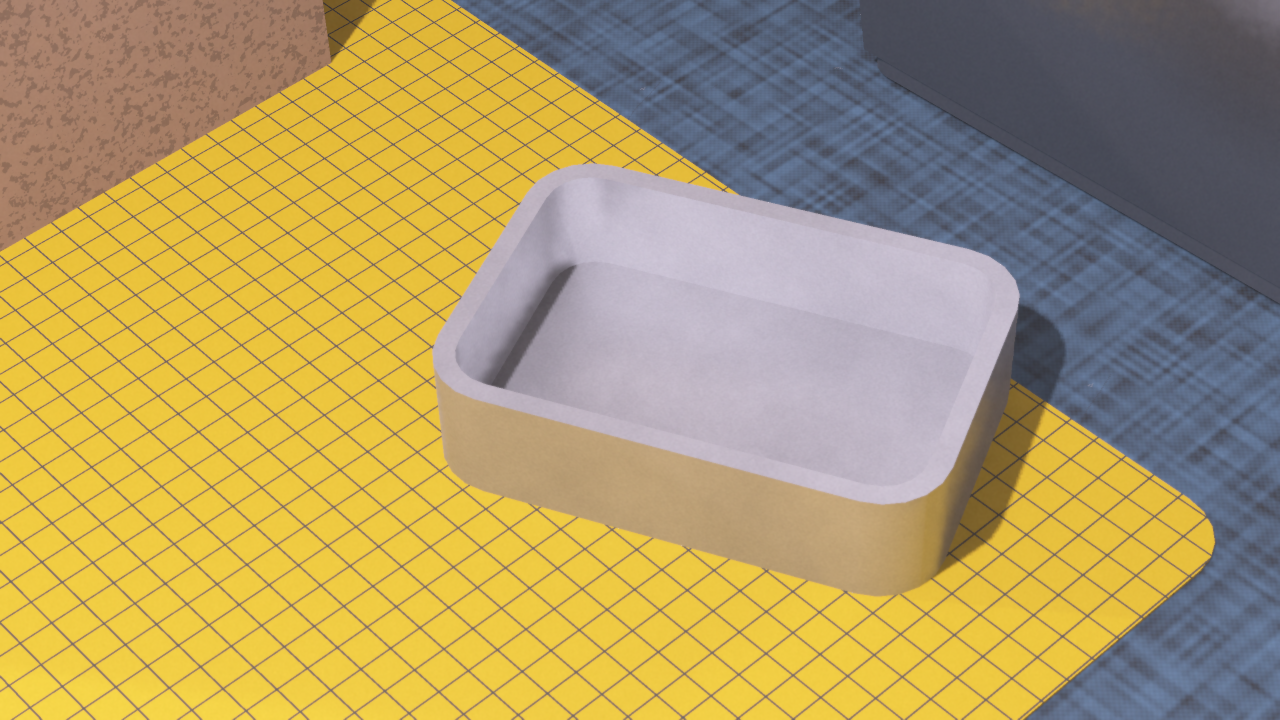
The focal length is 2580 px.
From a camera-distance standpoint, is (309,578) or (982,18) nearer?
(309,578)

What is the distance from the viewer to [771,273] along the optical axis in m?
0.700

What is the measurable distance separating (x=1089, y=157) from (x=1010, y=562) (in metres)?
0.140

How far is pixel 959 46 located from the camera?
0.740 m

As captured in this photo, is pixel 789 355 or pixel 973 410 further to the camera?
pixel 789 355

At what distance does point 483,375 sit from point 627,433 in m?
0.064

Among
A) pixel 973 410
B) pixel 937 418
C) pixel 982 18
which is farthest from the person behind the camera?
pixel 982 18

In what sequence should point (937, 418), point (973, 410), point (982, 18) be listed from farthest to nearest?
1. point (982, 18)
2. point (937, 418)
3. point (973, 410)

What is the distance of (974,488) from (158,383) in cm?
22.0

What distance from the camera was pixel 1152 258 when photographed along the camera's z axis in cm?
72.2

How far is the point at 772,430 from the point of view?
2.211 feet

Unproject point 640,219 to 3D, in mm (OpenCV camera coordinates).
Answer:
(0, -38, 705)

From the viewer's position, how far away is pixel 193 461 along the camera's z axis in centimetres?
67.6

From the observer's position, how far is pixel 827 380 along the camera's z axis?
0.686m

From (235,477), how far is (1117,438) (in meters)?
0.230

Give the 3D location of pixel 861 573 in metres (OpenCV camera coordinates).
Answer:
(0.054, 0.052, 0.632)

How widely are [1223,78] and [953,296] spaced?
0.292ft

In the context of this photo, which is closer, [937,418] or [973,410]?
[973,410]

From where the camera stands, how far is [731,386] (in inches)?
26.99

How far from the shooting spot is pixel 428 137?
766mm

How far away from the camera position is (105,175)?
0.749 meters

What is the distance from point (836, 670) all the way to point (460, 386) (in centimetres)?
11.7

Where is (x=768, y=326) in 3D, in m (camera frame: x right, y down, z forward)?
(0.035, -0.009, 0.701)
